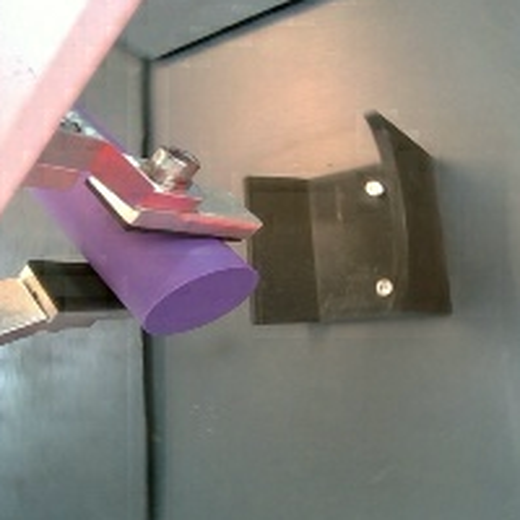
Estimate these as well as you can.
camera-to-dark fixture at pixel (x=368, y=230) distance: 31.2 centimeters
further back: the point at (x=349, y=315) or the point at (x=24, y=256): The point at (x=24, y=256)
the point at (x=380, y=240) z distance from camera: 30.6 centimeters
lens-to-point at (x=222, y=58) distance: 41.8 centimeters
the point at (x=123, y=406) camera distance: 38.3 centimeters
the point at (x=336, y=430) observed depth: 30.6 centimeters
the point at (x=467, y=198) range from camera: 28.9 centimeters
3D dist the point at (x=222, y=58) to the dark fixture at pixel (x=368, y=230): 22.6 centimeters
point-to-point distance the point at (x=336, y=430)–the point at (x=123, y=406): 16.2 centimeters
